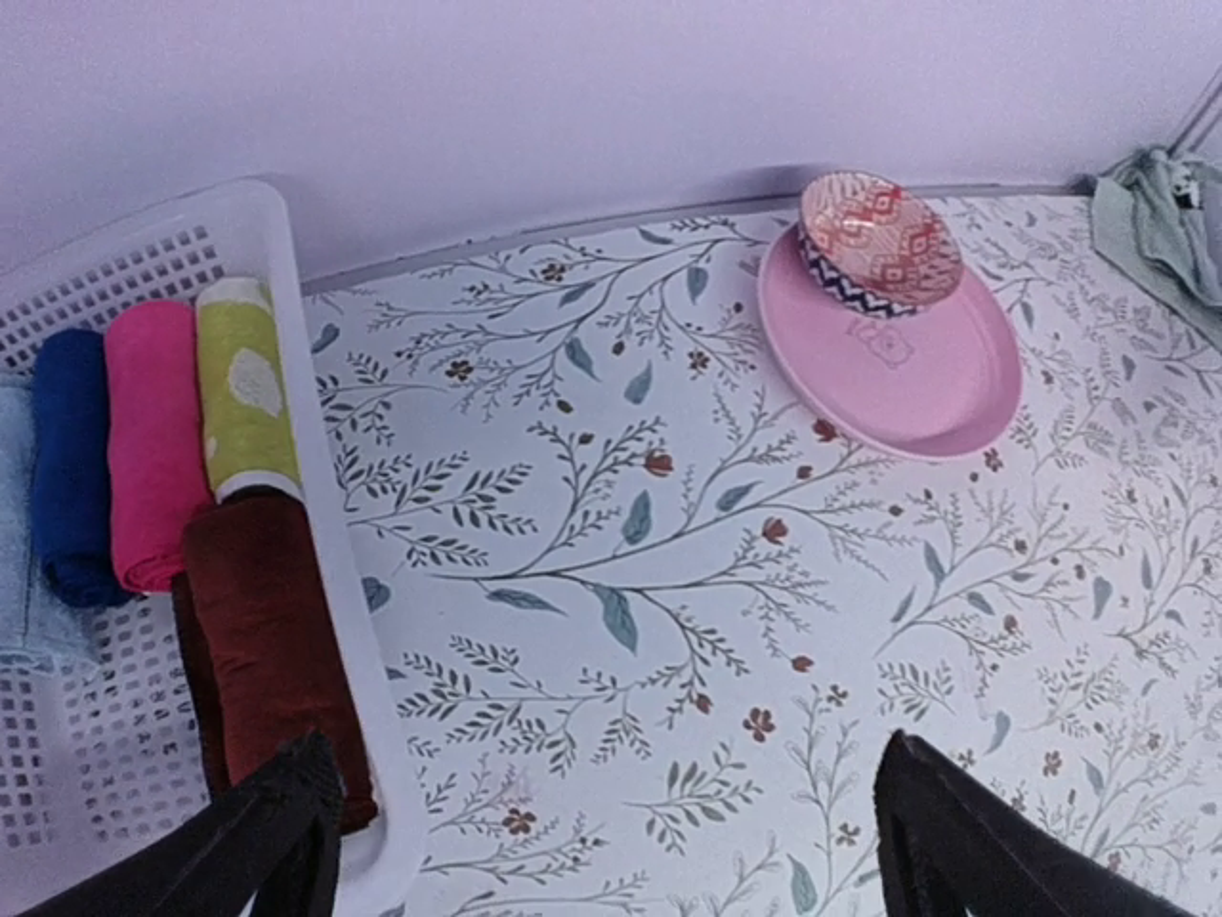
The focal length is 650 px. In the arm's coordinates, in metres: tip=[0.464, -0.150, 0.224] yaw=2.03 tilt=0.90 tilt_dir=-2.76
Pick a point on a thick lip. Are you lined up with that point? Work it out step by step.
Thick lip: pixel (808, 211)
Spot straight below the gripper: (563, 755)
Error right in the picture ≈ 0.147 m
Error up in the picture ≈ 0.315 m
Picture right, in the arm's axes = (cos(yaw), sin(yaw)) = (cos(2.03), sin(2.03)) = (-0.443, 0.896)
Picture up, in the arm's axes = (-sin(yaw), cos(yaw)) = (-0.896, -0.443)
Move = error right * picture right + error up * picture up = 0.147 * (-0.443, 0.896) + 0.315 * (-0.896, -0.443) = (-0.347, -0.008) m
Goal = tip + move = (0.464, -0.150) + (-0.347, -0.008) = (0.117, -0.158) m
Length of the move = sqrt((-0.347)^2 + (-0.008)^2) = 0.347 m
Lined up (within 0.02 m)? 0.347 >= 0.02, so no
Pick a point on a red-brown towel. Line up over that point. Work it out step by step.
Red-brown towel: pixel (252, 568)
Spot straight below the gripper: (563, 755)
Error right in the picture ≈ -0.135 m
Error up in the picture ≈ 0.067 m
Picture right, in the arm's axes = (cos(yaw), sin(yaw)) = (cos(2.03), sin(2.03)) = (-0.443, 0.896)
Picture up, in the arm's axes = (-sin(yaw), cos(yaw)) = (-0.896, -0.443)
Move = error right * picture right + error up * picture up = -0.135 * (-0.443, 0.896) + 0.067 * (-0.896, -0.443) = (0.000, -0.151) m
Goal = tip + move = (0.464, -0.150) + (0.000, -0.151) = (0.464, -0.301) m
Length of the move = sqrt(0.000^2 + (-0.151)^2) = 0.151 m
Lined up before the move (within 0.02 m)? 0.151 >= 0.02, so no
